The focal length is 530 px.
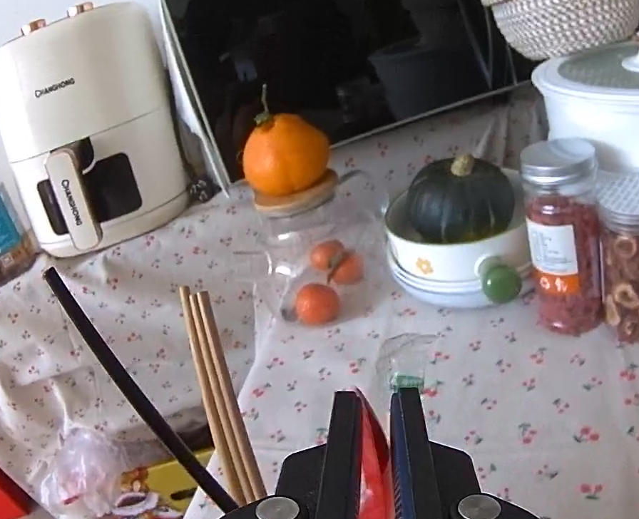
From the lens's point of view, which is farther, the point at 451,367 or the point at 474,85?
the point at 474,85

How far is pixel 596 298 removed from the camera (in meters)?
0.379

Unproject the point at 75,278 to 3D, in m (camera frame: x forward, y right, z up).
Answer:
(0.632, -0.314, -0.023)

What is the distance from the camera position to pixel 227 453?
20.0cm

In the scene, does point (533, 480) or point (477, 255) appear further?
point (477, 255)

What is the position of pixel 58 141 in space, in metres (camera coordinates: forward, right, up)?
(0.576, -0.316, 0.140)

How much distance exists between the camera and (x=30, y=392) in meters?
0.654

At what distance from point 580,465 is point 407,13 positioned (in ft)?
1.654

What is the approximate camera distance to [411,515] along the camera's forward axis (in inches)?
2.50

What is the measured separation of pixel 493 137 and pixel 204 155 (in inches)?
15.19

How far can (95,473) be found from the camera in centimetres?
59.5

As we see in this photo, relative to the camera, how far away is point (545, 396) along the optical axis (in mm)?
352

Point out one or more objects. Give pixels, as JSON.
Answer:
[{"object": "red spoon", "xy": [369, 487]}]

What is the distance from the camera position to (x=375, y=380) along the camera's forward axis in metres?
0.428

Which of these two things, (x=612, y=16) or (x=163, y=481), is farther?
(x=163, y=481)

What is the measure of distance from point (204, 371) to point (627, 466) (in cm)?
26.2

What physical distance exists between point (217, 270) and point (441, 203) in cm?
32.7

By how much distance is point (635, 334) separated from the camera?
0.358 metres
